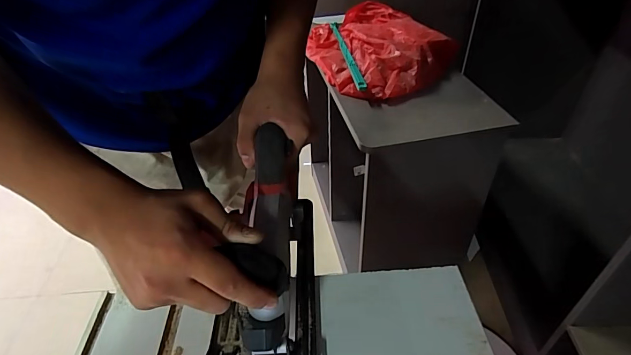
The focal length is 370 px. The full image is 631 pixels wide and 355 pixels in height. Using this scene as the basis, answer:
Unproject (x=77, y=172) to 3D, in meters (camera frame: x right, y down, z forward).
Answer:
(-0.184, -0.005, 0.293)

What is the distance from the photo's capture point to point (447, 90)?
0.874 m

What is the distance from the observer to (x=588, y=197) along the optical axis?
128.7 centimetres

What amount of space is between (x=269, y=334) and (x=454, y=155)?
647 millimetres

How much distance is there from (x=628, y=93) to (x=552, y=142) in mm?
311

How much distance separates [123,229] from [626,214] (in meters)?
1.369

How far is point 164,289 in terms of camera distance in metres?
0.269

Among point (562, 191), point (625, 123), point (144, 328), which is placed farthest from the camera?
point (562, 191)

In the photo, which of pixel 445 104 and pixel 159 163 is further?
pixel 445 104

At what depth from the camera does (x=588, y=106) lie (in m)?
1.340

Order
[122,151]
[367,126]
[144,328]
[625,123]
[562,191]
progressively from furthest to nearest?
[562,191] → [625,123] → [367,126] → [122,151] → [144,328]

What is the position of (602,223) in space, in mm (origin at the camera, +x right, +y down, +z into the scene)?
(936, 149, 1198)

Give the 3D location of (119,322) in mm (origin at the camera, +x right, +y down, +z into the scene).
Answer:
(-199, 147, 388)

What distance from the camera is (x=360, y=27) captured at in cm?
102.1

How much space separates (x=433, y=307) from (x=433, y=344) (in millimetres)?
39

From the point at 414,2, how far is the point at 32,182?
4.739ft

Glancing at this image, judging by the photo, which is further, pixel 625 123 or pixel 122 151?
pixel 625 123

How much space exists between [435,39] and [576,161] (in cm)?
85.6

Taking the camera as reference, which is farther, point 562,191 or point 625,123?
point 562,191

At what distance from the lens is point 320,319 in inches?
14.92

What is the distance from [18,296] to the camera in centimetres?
127.1

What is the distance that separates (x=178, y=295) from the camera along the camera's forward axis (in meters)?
0.273

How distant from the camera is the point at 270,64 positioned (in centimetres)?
41.4
